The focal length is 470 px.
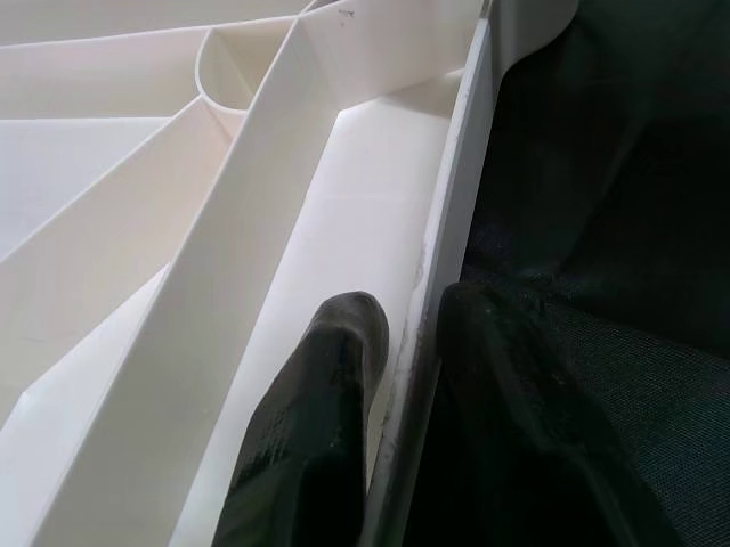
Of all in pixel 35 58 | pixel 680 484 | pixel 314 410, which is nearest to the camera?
pixel 314 410

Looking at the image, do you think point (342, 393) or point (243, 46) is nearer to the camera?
point (342, 393)

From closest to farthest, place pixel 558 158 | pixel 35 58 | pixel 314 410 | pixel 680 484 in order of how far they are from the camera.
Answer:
pixel 314 410, pixel 680 484, pixel 558 158, pixel 35 58

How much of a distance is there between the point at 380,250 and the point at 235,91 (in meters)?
0.07

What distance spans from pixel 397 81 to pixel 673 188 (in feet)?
0.31

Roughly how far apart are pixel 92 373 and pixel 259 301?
0.06 m

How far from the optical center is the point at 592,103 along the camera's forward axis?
0.435 ft

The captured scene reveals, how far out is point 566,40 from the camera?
0.487ft

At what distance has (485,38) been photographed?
0.12 meters

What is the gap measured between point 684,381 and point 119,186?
15.5 centimetres

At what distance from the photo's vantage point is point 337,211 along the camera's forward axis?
0.513ft

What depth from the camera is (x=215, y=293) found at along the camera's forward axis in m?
0.12

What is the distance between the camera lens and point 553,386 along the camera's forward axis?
0.06 meters

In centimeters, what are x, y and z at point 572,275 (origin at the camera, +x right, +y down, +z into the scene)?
(4.8, 0.1, 11.1)

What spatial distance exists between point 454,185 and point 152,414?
84mm

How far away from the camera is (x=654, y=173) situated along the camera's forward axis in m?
0.12

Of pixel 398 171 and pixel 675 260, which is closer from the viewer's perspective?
pixel 675 260

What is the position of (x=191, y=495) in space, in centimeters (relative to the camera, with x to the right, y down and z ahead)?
(-4.6, 5.7, 11.8)

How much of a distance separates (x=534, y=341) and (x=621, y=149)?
7.9cm

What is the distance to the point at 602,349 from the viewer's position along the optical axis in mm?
100

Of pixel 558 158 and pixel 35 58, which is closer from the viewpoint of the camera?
pixel 558 158

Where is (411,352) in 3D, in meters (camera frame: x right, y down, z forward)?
(0.007, 0.014, 0.080)

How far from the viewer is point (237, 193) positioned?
0.13 m
